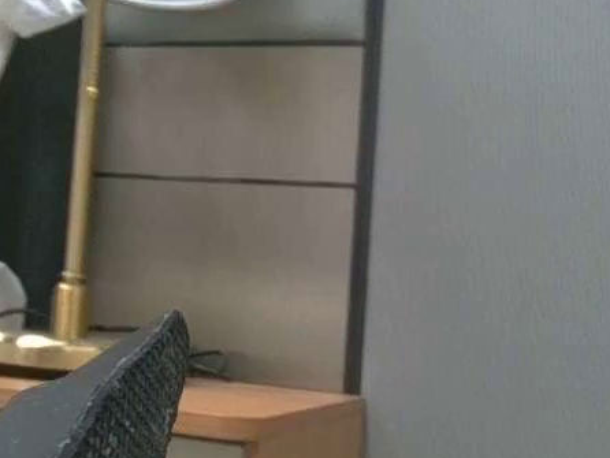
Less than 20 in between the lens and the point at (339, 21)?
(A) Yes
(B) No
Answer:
B
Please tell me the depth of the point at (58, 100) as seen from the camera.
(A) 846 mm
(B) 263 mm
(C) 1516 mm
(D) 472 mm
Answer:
A
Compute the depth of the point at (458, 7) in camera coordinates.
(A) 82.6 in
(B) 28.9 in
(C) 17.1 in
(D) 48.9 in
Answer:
B
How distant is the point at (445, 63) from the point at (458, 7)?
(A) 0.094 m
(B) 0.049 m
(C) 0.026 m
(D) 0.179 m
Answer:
B
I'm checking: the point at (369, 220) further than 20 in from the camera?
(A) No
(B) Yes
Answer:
B
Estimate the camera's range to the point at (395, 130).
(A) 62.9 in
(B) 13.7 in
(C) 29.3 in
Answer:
C
